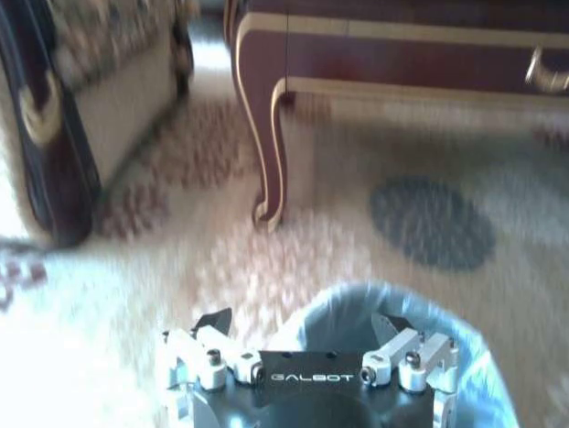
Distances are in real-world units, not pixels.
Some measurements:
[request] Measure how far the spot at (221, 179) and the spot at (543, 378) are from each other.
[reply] Approximately 930 mm.
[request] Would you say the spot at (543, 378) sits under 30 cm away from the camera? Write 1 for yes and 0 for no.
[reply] 0
